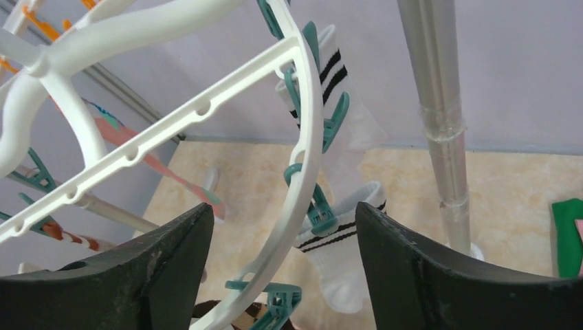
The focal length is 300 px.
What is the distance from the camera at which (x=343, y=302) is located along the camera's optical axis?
29.3 centimetres

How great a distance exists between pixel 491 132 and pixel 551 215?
0.148 m

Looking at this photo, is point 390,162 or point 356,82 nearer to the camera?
point 356,82

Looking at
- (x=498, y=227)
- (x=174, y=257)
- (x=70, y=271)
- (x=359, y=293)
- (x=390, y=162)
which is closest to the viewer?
(x=70, y=271)

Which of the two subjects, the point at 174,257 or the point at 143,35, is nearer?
the point at 174,257

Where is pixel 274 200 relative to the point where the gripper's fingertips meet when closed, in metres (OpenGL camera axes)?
(-0.033, -0.051, -0.490)

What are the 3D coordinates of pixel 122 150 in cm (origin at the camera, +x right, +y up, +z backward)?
(-11.4, 1.1, -19.8)

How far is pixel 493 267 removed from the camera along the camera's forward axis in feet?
0.241

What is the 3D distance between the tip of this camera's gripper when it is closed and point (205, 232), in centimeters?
3.9

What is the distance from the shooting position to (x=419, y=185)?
52.8cm

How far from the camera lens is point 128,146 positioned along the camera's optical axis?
19.7cm

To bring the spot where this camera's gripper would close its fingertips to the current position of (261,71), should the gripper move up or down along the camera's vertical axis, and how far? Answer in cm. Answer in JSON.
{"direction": "up", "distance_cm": 7.5}

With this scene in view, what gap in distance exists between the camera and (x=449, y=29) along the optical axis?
12.6cm

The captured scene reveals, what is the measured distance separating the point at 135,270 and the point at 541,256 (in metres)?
0.525

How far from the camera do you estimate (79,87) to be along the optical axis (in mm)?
673

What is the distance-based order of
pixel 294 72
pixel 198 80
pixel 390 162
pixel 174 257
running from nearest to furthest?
pixel 174 257 → pixel 294 72 → pixel 390 162 → pixel 198 80

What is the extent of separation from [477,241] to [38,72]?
21.70 inches

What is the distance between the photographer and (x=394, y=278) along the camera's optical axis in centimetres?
9.5

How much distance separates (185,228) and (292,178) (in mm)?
56

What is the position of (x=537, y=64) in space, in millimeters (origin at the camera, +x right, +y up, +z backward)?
(293, 121, -349)

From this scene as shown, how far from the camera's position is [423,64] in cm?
13.8

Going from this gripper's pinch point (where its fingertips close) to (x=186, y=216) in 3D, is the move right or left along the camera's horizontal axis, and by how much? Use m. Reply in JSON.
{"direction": "left", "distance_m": 0.037}

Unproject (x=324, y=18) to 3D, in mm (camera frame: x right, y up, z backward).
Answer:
(43, 199, -395)

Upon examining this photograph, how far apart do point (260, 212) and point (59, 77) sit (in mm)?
471

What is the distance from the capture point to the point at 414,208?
0.513m

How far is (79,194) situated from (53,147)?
56.5 cm

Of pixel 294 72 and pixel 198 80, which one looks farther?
pixel 198 80
